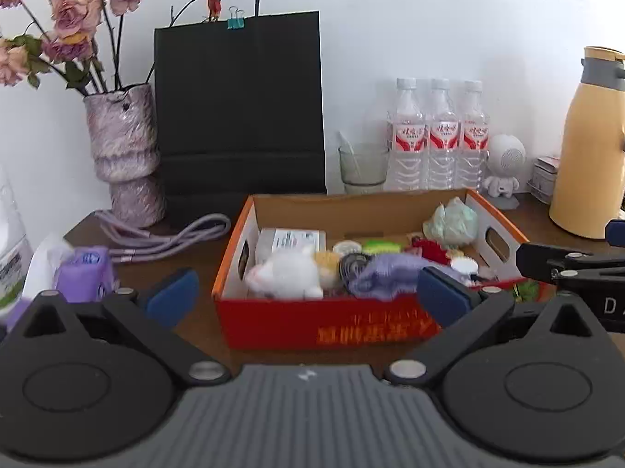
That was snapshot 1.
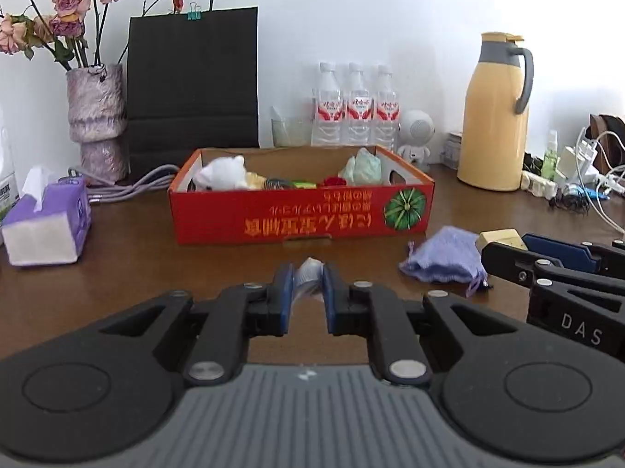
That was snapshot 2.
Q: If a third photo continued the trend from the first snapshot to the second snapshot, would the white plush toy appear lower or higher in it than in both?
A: Higher.
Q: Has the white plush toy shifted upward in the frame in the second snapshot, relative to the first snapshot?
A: Yes.
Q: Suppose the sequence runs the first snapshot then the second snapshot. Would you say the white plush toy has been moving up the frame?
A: Yes.
